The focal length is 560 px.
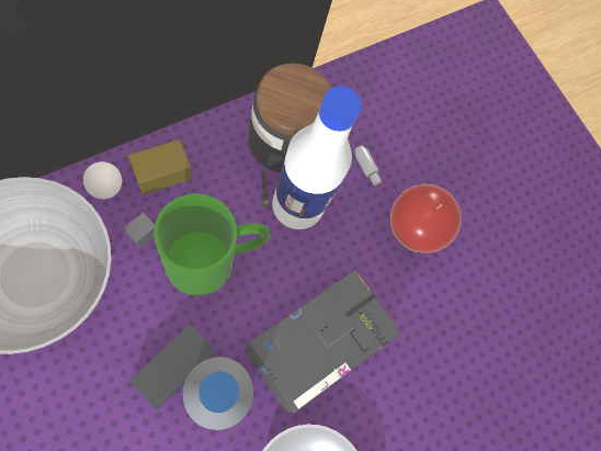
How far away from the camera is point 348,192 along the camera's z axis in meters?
0.661

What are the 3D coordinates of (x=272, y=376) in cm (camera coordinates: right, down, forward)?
(-2.6, 14.0, 51.5)

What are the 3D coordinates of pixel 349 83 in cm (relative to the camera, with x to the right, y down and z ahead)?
(6.1, -17.7, 70.5)

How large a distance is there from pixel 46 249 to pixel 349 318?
32.4 cm

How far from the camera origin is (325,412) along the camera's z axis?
1.909 ft

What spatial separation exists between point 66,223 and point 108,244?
0.250 feet

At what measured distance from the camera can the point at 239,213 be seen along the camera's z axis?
63.3 centimetres

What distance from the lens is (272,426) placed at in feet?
1.870

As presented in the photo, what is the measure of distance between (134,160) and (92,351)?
0.665 ft

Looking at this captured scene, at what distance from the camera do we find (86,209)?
1.832ft

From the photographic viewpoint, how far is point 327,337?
21.01 inches

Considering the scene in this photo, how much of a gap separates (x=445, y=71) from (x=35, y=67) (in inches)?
26.45

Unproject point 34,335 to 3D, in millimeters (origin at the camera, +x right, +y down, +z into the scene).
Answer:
(-260, 107, 540)

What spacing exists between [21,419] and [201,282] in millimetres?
221

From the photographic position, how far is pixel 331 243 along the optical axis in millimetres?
639

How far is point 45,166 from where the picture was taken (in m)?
1.237

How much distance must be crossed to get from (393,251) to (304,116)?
7.60 inches

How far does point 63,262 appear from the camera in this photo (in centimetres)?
58.3
